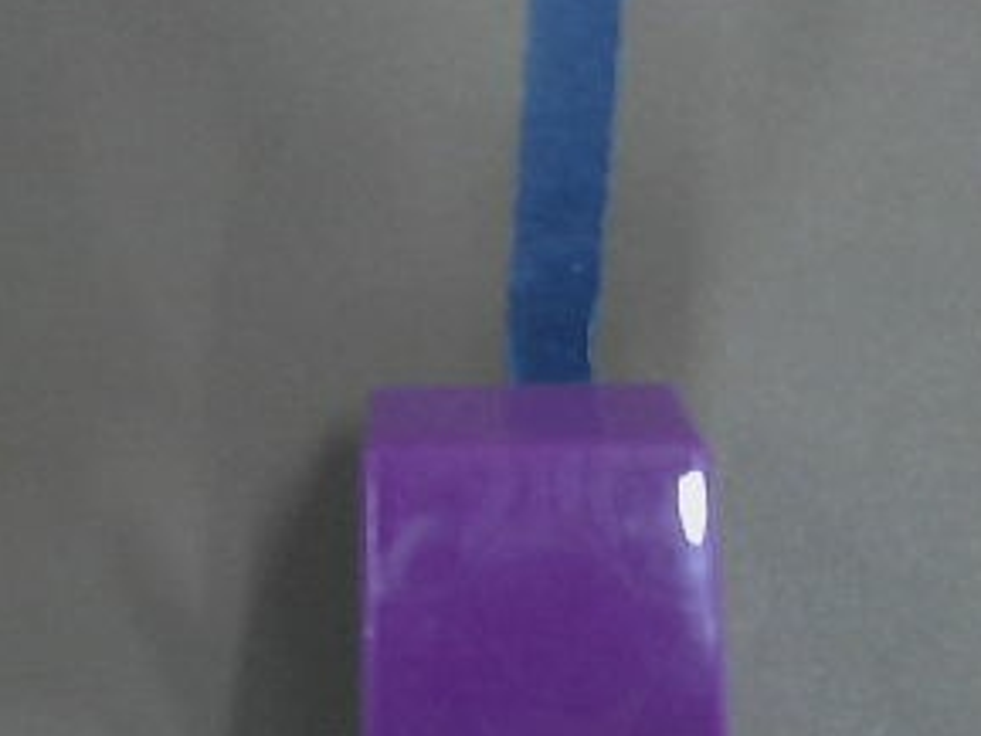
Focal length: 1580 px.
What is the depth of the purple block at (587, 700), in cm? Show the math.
Real span ≈ 3.1 cm
Edges: (368, 703), (724, 699)
Span in pixels = √((724 − 368)² + (703 − 699)²) = 356 px
Distance from the camera = focal length × real span ÷ span in pixels = 1580 × 3.1 ÷ 356 = 13.8 cm
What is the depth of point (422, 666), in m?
0.139
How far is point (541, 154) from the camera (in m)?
0.166
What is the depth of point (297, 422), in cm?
16.9
